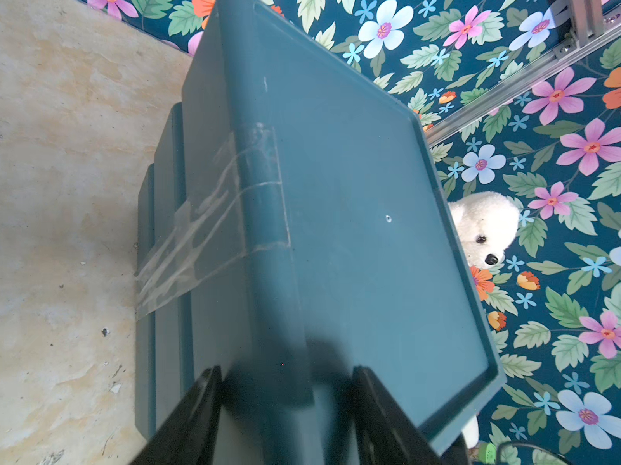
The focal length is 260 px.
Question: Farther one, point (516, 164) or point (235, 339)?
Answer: Point (516, 164) is further.

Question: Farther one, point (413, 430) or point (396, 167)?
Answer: Point (396, 167) is further.

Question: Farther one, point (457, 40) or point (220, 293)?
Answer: Point (457, 40) is further.

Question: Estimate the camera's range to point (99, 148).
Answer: Depth: 25.9 cm.

